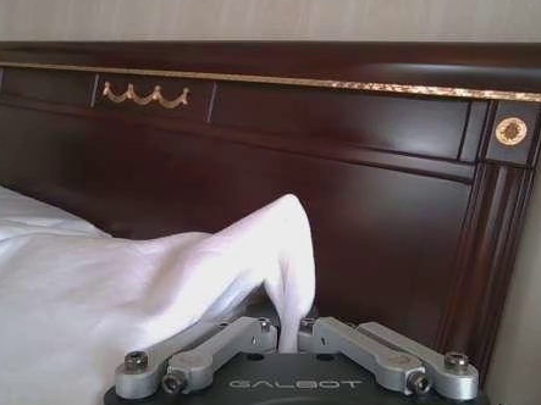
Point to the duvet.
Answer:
(261,249)

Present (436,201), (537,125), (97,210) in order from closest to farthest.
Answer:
(537,125), (436,201), (97,210)

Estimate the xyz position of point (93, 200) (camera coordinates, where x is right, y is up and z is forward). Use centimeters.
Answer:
(-52.5, 0.6, 140.1)

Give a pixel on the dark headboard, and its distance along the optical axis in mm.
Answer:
(275, 137), 1034 mm

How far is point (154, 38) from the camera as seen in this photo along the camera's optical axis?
1342 millimetres

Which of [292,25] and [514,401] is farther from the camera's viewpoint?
[292,25]

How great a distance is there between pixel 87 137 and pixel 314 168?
2.617ft

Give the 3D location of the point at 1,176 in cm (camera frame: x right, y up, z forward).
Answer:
(-99.4, 9.7, 172.9)

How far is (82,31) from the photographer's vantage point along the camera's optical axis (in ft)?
5.09

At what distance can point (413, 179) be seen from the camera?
85.7 centimetres

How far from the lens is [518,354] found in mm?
805

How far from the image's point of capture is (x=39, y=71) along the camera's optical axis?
1.60m

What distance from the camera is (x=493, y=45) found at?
2.560 ft

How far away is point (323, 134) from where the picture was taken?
96.5cm

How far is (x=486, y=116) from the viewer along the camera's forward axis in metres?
0.78

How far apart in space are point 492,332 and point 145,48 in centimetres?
104.7

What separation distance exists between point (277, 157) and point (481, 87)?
0.42m

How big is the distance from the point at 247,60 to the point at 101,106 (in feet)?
1.81

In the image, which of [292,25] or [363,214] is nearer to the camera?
[363,214]
